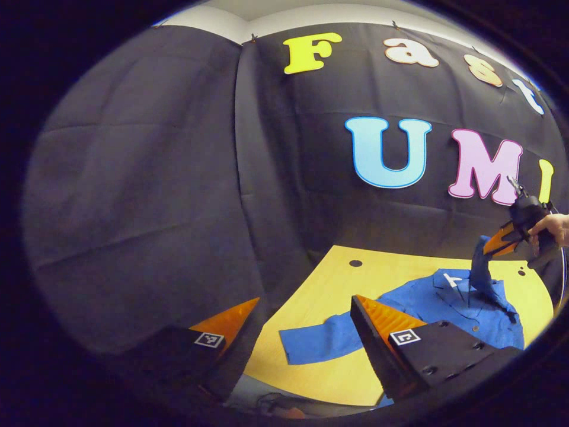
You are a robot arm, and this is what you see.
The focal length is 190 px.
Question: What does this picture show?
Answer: A fisheye view past two black-and-orange gripper fingers shows a blue cloth item on a light wooden table, with another hand-held gripper lifting part of it and colourful letters on a black curtain behind.

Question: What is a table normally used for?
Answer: Putting things on or working at

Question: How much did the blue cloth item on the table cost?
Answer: The photo can't tell me what it cost.

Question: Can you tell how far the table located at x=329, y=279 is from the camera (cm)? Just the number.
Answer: 59.0

